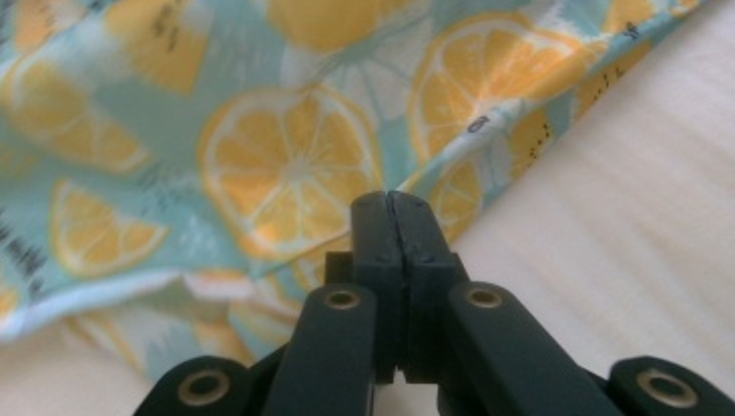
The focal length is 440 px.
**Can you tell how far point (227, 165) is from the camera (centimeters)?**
13.1

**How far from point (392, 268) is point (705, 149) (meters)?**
0.119

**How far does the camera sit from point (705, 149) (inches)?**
5.4

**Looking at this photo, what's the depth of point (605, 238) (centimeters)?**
12.8

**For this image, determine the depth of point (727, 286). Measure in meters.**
0.124

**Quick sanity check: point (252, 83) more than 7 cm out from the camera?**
Yes

